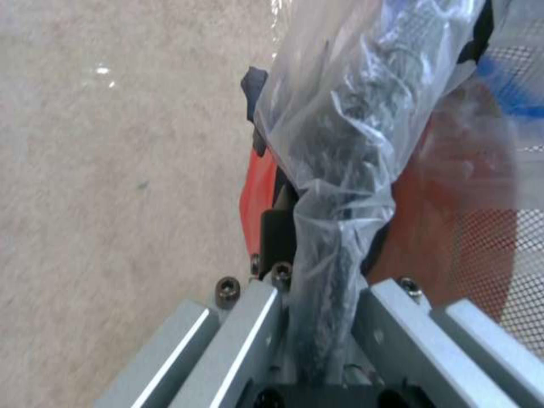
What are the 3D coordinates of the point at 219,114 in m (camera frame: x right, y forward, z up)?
(-0.086, 0.448, 0.105)

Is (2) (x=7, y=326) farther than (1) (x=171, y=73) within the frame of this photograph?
No

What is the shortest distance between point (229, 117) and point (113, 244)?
0.737 feet

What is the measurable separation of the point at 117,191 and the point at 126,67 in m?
0.14

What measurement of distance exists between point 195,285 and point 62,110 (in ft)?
0.83

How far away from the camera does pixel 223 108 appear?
45.1cm

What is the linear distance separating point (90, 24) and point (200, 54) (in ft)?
0.50

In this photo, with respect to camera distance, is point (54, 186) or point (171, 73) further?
point (171, 73)

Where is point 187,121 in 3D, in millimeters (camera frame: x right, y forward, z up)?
(-131, 429, 92)

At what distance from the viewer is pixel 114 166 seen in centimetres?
39.1

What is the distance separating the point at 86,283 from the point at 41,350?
0.249ft

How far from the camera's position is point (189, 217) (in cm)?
41.7

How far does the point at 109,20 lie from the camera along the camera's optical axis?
399 millimetres

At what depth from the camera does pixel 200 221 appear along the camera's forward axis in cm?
42.2

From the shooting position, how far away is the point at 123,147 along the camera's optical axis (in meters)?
0.40

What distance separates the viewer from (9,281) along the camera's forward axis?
33.3 centimetres

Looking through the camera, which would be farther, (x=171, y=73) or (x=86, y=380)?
(x=171, y=73)

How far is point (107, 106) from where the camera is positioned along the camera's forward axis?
39.1 centimetres

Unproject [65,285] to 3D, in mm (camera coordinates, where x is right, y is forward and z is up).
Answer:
(-267, 353, -83)

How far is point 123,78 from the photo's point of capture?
1.318 feet

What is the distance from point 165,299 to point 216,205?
12.6cm
